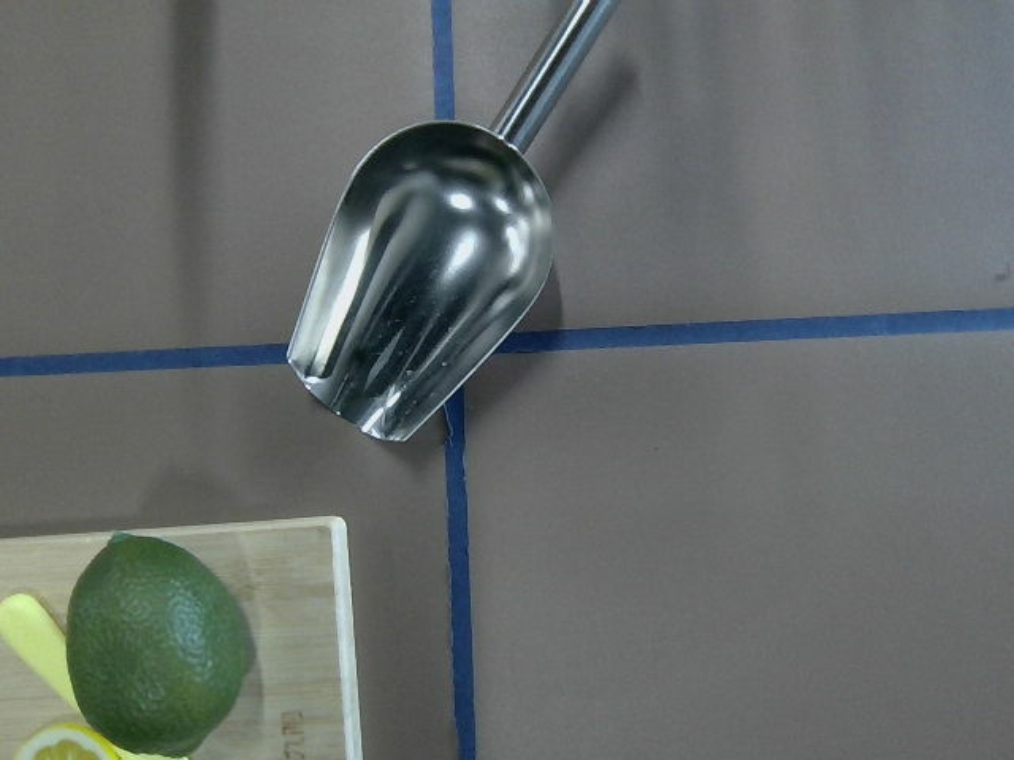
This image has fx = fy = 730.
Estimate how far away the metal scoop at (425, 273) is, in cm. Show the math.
Real size: about 18.3 cm
Edges: (352, 422), (532, 61)
Apparent size = sqrt((532 - 352)^2 + (422 - 61)^2) = 403 px
Distance = focal length * real size / apparent size = 730 * 18.3 / 403 = 33.1 cm
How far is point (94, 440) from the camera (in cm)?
36.7
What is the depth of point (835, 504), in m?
0.343
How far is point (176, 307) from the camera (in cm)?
36.8
